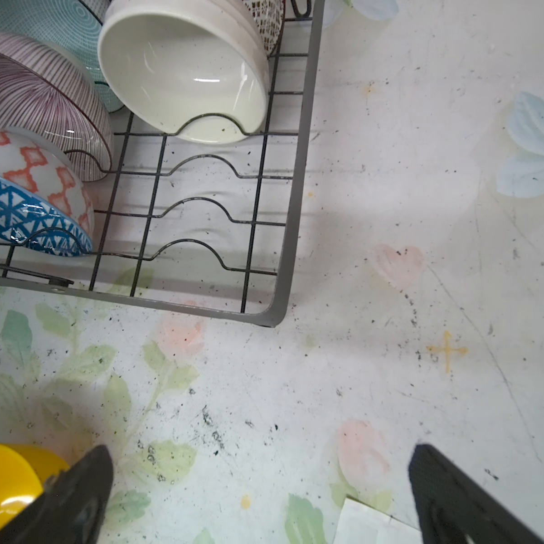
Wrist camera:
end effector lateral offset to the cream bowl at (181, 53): 5.7 centimeters to the left
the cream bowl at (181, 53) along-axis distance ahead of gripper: 21.4 centimeters
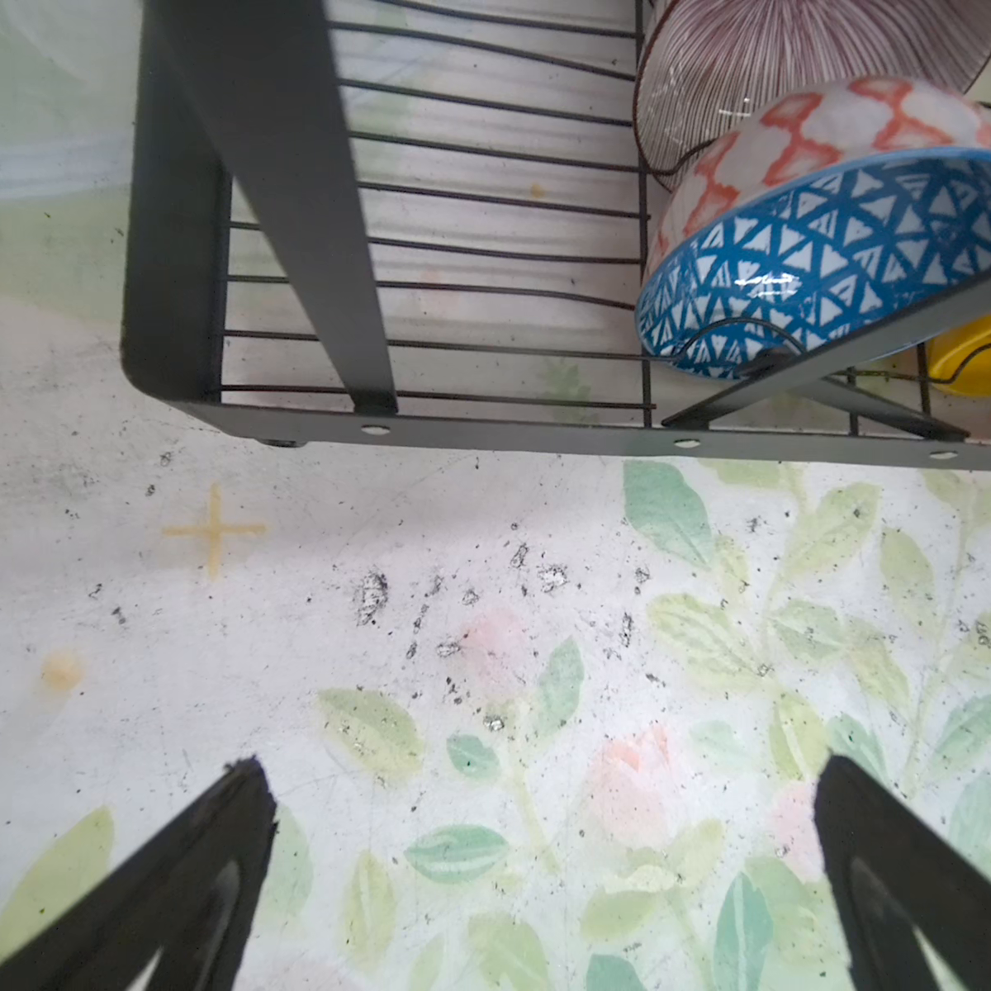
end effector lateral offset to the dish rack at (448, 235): 3.8 centimeters to the left
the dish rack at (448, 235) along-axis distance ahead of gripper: 18.2 centimeters
